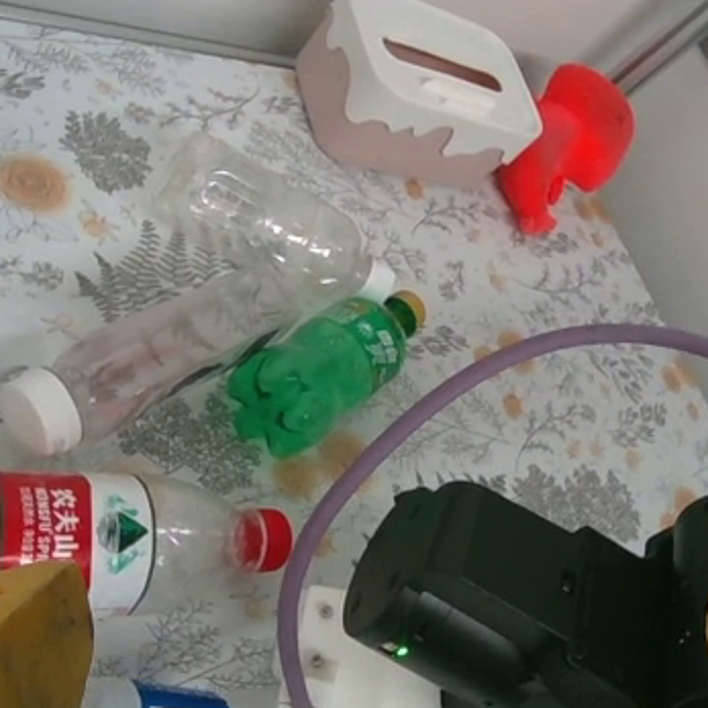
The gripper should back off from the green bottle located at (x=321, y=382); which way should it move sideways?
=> Right
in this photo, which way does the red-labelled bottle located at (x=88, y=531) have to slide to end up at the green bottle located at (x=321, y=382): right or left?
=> Right
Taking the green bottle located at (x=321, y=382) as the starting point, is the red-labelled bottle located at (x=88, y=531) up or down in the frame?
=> Down
